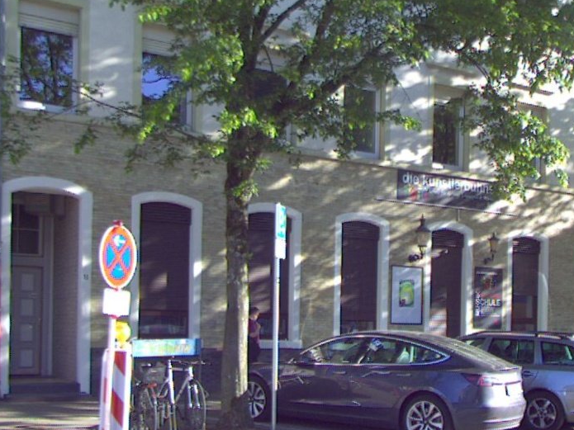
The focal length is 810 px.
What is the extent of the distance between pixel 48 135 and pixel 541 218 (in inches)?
476

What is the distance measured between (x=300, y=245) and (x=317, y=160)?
5.78 ft

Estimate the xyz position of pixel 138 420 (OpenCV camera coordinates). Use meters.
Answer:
(-1.86, 2.47, 10.04)

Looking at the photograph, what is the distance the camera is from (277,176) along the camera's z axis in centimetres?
1667

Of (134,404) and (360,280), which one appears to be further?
(360,280)

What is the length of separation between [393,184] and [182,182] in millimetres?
4950

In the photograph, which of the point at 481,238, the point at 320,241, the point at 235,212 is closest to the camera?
the point at 235,212

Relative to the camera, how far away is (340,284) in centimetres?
1736

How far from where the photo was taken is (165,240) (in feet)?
51.1

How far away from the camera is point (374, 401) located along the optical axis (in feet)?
35.4

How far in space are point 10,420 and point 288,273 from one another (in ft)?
24.5

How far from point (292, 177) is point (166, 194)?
273 centimetres

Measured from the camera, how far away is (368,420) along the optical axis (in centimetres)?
1129

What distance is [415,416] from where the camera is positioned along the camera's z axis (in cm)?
1050

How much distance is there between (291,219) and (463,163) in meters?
4.80

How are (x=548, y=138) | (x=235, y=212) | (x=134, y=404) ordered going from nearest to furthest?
1. (x=134, y=404)
2. (x=235, y=212)
3. (x=548, y=138)

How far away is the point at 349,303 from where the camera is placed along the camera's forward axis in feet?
57.4

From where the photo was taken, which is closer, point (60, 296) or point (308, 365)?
point (308, 365)

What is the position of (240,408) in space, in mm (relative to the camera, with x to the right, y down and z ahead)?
(-621, 2484, 10711)

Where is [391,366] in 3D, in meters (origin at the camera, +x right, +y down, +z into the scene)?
(1.41, 1.97, 10.79)

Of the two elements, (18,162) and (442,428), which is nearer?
(442,428)

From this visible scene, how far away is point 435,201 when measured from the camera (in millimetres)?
18565

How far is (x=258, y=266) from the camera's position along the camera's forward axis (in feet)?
54.1
